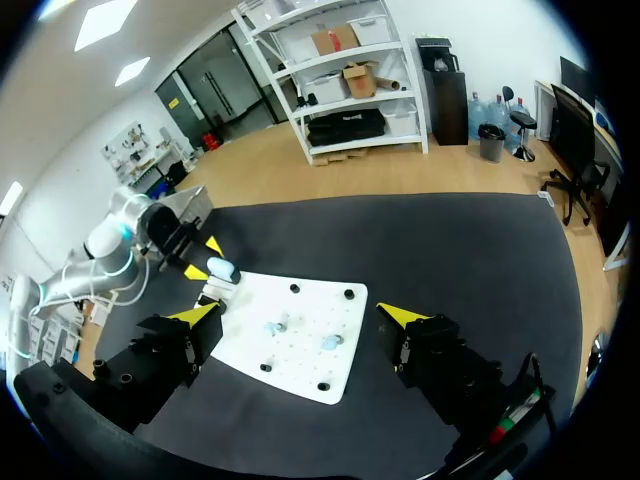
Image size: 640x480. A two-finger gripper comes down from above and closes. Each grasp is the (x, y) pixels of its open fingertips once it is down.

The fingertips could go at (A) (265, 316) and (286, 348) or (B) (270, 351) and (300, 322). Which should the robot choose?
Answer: A

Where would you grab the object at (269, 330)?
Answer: [[271, 320], [285, 338]]

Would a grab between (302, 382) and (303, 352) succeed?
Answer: No

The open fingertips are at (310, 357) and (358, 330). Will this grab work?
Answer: Yes

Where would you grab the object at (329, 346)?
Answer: [[326, 333], [343, 356]]

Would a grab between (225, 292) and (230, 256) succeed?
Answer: Yes

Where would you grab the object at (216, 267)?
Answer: [[221, 285], [233, 262]]

